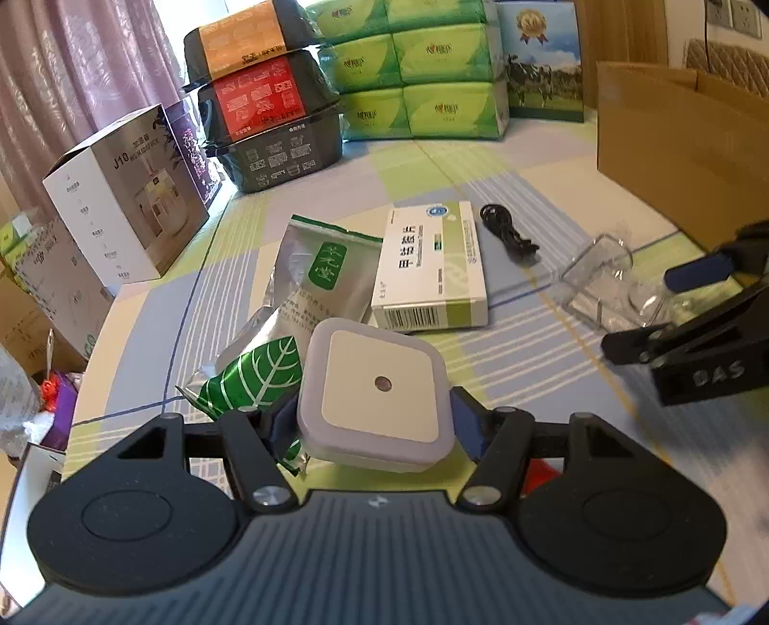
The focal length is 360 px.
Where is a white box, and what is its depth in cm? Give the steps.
Location: (431, 285)
Edges: (377, 270), (480, 262)
Span in pixels = sqrt((480 - 377)^2 + (270 - 262)^2) = 103 px
Actual span: about 7.0 cm
Distance = focal length * actual span / span in pixels = 360 * 7.0 / 103 = 24.5 cm
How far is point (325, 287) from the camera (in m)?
0.225
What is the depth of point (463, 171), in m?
0.387
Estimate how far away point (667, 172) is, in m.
0.228
